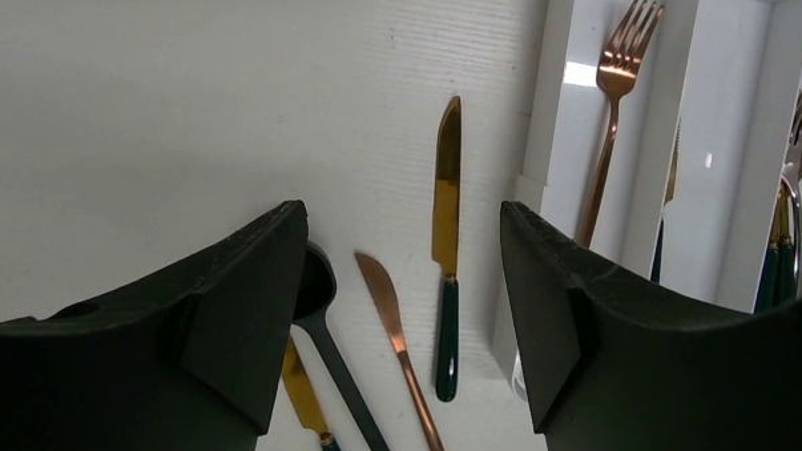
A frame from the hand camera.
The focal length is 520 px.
<question>Tell me whether the green-handled gold knife at (447, 174) sits left of the fingers. Answer yes or no.</question>
<answer>No.</answer>
<question>Is the fork at (627, 44) left or right of the gripper, and by how much, in millimetres? Tell me briefly.</question>
<answer>Maybe 138 mm right.</answer>
<question>Where does the black spoon at (317, 293) sit laterally compared with the fingertips, in millimetres? Tell me briefly.</question>
<answer>54 mm left, approximately.</answer>
<question>gripper pushed 100 mm where it points... still short of the black spoon at (317, 293)? Answer yes or no.</question>
<answer>No.</answer>
<question>Determine the axial distance between the fingertips and the green-handled gold knife at (447, 174). (Unit: millimetres) Tell me briefly.</question>
<answer>Still 114 mm.</answer>
